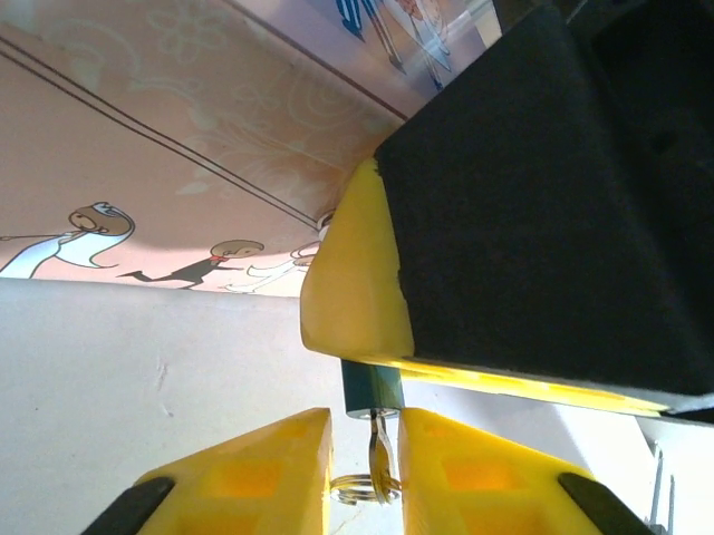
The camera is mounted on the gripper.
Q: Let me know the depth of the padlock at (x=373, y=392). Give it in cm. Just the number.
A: 9
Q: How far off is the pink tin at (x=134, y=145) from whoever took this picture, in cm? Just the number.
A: 7
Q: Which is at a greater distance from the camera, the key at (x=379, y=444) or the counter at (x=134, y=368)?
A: counter
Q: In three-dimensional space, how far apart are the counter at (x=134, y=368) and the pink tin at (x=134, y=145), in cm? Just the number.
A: 7
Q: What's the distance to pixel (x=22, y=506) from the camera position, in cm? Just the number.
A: 9
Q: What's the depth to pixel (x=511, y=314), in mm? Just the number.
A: 60
